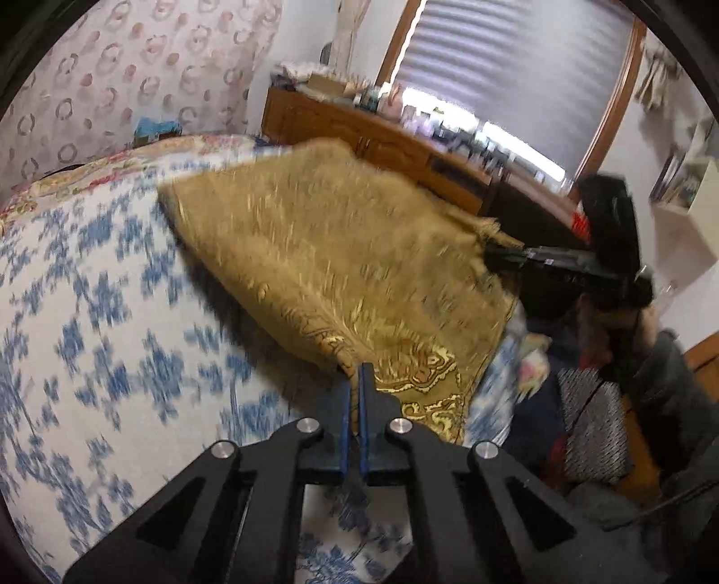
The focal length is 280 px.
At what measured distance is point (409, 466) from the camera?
0.212 feet

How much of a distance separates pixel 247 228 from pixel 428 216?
0.626 feet

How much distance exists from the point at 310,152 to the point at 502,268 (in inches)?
10.85

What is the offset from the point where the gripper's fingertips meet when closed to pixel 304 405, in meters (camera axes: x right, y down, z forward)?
(-0.032, 0.032, 0.029)

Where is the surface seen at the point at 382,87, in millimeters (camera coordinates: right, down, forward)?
(178, -1466, 1501)

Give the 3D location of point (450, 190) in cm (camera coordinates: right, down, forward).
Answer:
(42.7, -49.4, 115.0)

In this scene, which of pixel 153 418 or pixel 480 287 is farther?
pixel 480 287

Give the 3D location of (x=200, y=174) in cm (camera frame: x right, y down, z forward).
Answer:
(-18.0, -14.2, 25.7)

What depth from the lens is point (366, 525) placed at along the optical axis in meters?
0.12

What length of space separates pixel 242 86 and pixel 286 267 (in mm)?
2153

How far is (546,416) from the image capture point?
444mm

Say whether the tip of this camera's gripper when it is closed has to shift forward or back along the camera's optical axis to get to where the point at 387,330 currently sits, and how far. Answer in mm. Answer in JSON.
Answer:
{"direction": "forward", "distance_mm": 55}

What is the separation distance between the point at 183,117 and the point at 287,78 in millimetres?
800

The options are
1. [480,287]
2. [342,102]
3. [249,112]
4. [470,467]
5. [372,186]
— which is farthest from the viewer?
[249,112]

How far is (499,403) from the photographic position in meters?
0.21

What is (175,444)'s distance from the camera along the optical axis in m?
0.11

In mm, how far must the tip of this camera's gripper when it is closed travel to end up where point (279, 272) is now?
81

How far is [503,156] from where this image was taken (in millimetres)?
1111

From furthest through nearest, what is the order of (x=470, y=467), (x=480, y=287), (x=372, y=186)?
(x=372, y=186)
(x=480, y=287)
(x=470, y=467)

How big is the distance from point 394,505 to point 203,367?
149mm

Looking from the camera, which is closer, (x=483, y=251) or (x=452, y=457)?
(x=452, y=457)

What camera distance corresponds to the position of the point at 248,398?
150 millimetres

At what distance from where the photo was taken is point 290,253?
21.5 cm

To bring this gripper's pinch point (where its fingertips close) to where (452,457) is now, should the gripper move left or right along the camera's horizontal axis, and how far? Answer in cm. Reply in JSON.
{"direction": "right", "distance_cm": 2.8}

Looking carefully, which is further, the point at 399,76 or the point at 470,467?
the point at 399,76

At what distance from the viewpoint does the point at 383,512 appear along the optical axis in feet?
0.43

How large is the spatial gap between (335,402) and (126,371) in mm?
148
